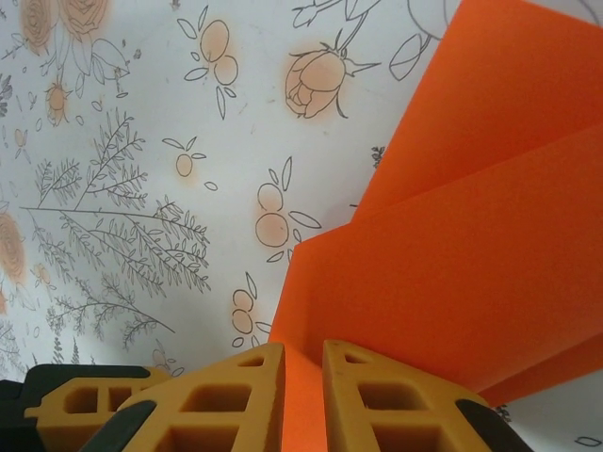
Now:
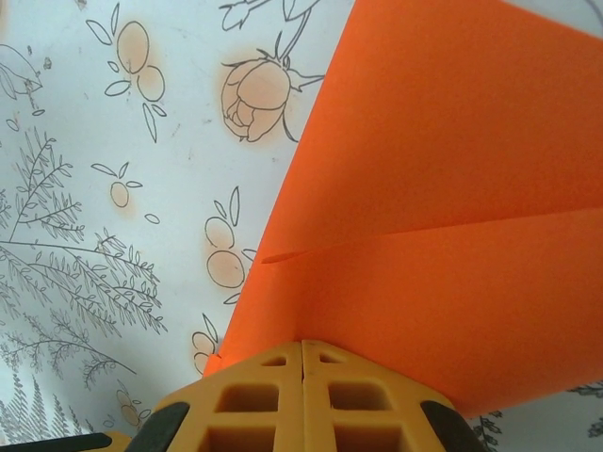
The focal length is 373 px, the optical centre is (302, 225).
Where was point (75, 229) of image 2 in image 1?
[138, 197]
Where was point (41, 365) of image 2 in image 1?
[84, 328]
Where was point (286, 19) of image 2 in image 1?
[347, 19]
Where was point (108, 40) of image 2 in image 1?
[194, 34]
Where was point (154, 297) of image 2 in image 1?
[202, 257]
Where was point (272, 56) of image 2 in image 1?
[332, 48]
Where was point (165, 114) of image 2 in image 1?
[235, 95]
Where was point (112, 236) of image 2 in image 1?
[171, 203]
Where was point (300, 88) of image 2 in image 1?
[353, 74]
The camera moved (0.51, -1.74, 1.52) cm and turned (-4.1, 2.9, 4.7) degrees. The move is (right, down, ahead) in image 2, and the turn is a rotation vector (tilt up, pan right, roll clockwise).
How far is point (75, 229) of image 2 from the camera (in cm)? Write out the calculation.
Same point in image 1: (138, 197)
Lens distortion: small
Without the rotation = (138, 197) rotated by (4.1, -2.9, -4.7) degrees = (111, 184)
Parallax in y = 184 - 229 = -45 px
Pixels from centre = 184 - 225 = -41 px
Depth = (focal length · move down - pixels from centre · move ahead) / parallax = (373 · (-1.74) - (-41) · 1.52) / (-45) = (-649.02 - (-62.32)) / (-45) = -586.7 / (-45) = 13.0 cm
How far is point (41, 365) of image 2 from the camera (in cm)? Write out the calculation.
Same point in image 1: (84, 328)
Lens distortion: small
Without the rotation = (84, 328) rotated by (4.1, -2.9, -4.7) degrees = (71, 321)
Parallax in y = 321 - 365 = -44 px
Pixels from centre = 321 - 225 = 96 px
Depth = (focal length · move down - pixels from centre · move ahead) / parallax = (373 · (-1.74) - 96 · 1.52) / (-44) = (-649.02 - 145.92) / (-44) = -794.94 / (-44) = 18.1 cm
